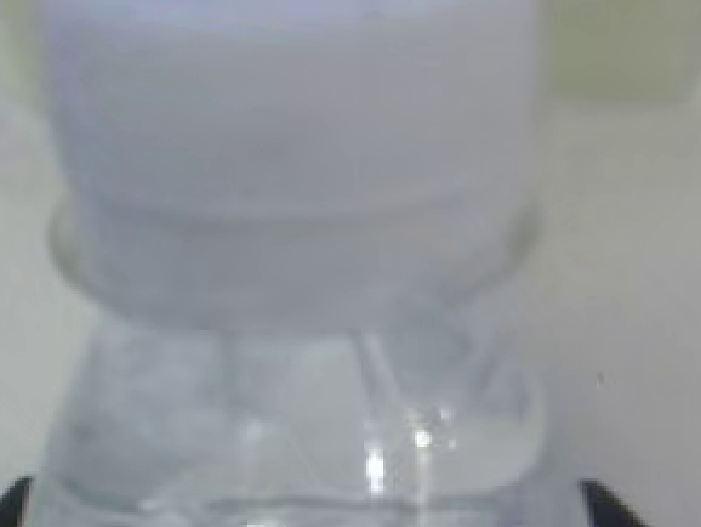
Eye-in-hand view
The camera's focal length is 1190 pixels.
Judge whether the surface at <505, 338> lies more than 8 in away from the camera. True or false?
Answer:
True.
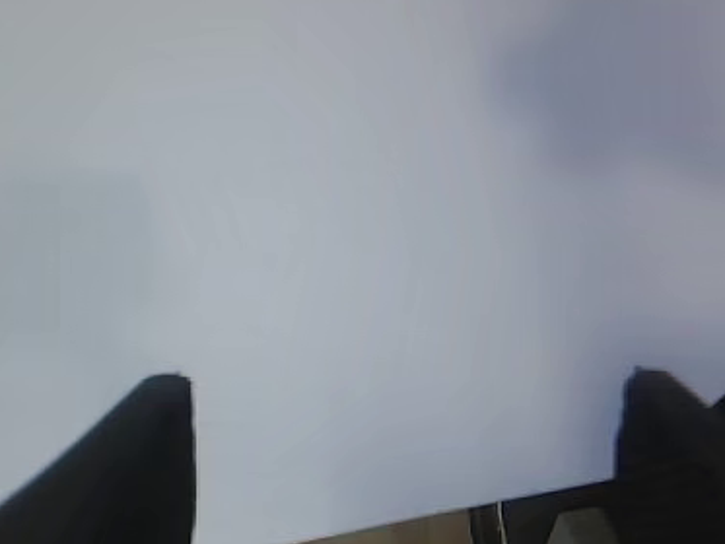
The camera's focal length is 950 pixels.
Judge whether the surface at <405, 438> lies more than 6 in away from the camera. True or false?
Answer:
True.
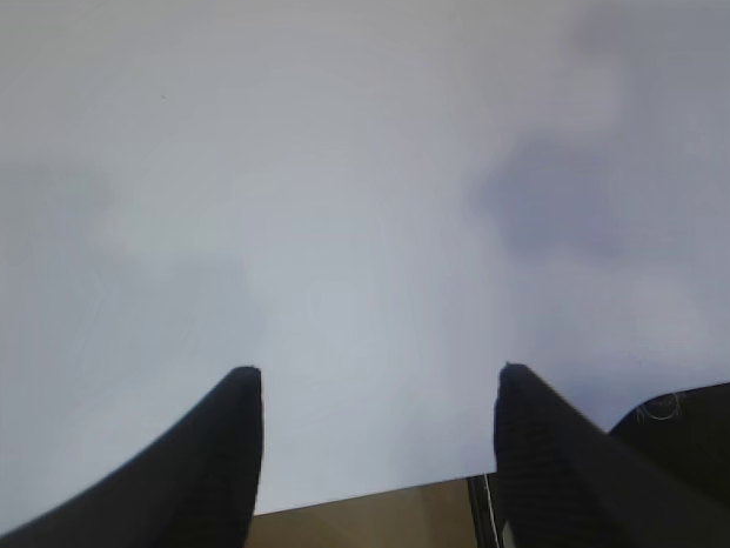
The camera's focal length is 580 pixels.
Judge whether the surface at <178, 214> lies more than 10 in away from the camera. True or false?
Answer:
True.
